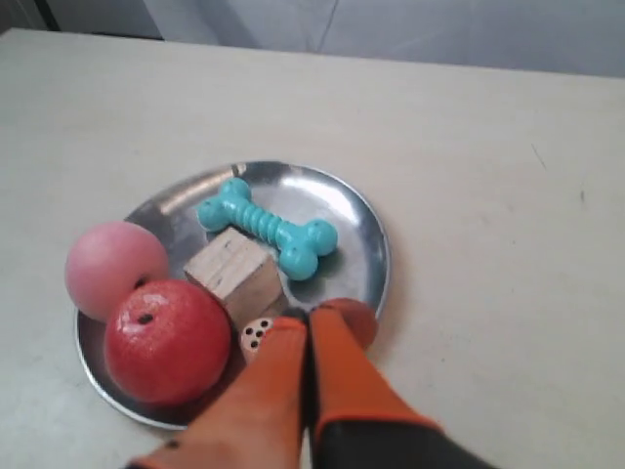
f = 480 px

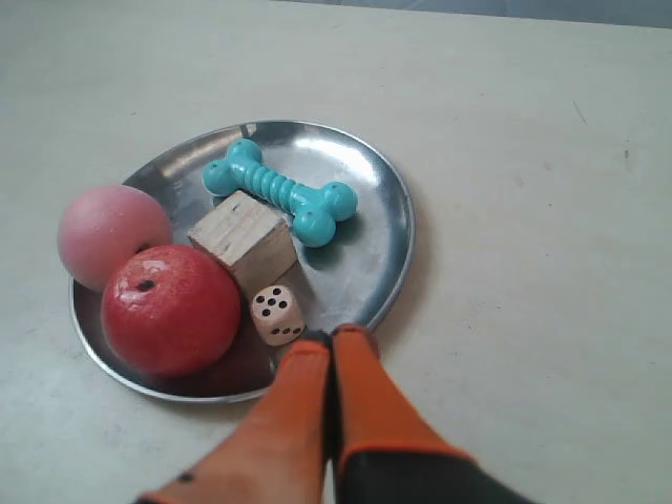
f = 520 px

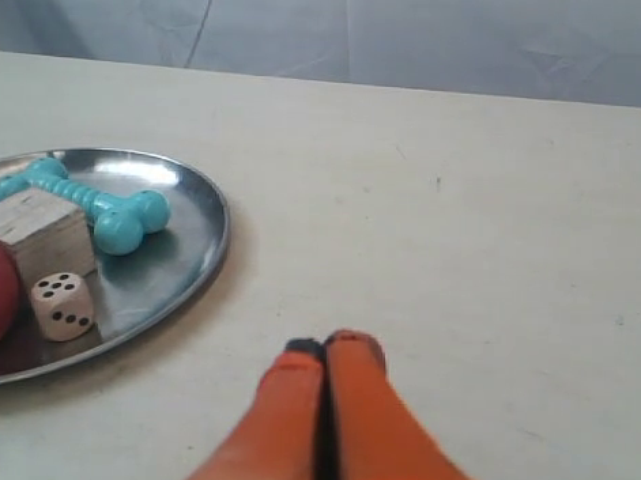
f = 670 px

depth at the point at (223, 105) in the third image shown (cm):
67.0
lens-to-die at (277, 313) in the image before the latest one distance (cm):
32.4
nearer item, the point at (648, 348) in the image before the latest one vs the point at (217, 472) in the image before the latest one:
point at (217, 472) in the image before the latest one
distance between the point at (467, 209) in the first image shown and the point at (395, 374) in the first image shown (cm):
16.4
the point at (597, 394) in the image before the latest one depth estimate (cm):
28.9
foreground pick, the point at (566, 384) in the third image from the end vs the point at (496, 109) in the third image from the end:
point at (566, 384) in the third image from the end
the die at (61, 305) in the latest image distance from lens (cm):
37.9
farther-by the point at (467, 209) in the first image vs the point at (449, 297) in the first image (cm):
5.6
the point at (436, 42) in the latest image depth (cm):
75.4
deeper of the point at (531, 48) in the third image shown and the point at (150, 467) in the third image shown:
point at (531, 48) in the third image shown
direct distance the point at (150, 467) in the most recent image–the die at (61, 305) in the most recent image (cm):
11.2
